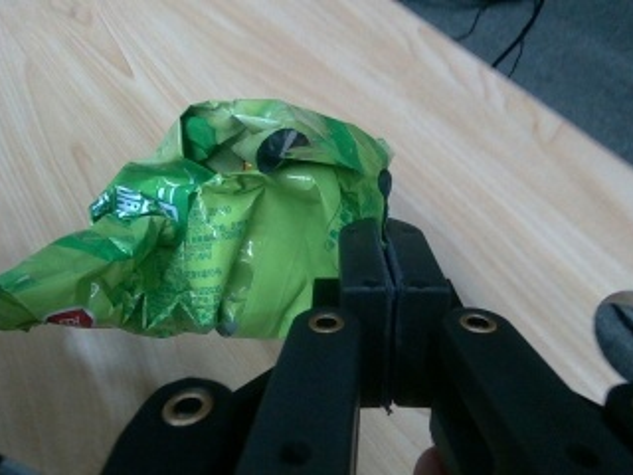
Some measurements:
Q1. Between the crumpled green snack wrapper at (214, 238) and the point at (450, 238), what's the distance (millimeters)? Tell me briefly.
A1. Just about 146 mm.

Q2. Is the point at (592, 313) located more distant from the camera compared to the crumpled green snack wrapper at (214, 238)? True or false?
A2. true

Q3. In this picture, how far from the camera is the point at (578, 238) (millimeters)? Tell me briefly.
A3. 222 mm, roughly.

Q4. I'd like to know how much farther the point at (495, 48) is than the point at (450, 238) from where the camera is. Use millimeters. Tell me briefly.
A4. About 985 mm further away.

Q5. How far is the point at (481, 190) from where the picture was taken (millimeters)? Answer in a sentence.
A5. It's roughly 239 mm from the lens.

Q6. How far is the point at (578, 238) located from the point at (495, 48) (millimeters)? Tell me briefly.
A6. Best guess: 1189 mm.

Q7. Measure the straight-line distance from the point at (396, 216) to the point at (36, 232). Use millimeters. Tell me briefly.
A7. Straight line: 193 mm.

